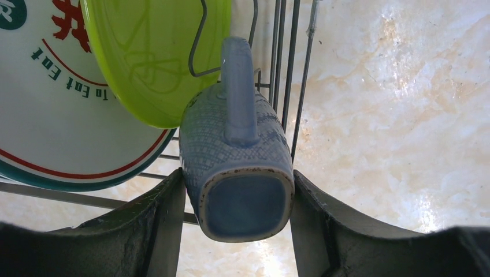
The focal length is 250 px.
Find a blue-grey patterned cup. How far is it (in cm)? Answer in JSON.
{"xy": [235, 156], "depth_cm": 10.3}
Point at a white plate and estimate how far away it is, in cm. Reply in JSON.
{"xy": [77, 145], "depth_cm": 13.6}
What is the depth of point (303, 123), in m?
0.250
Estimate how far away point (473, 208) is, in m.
0.250
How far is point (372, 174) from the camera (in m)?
0.257
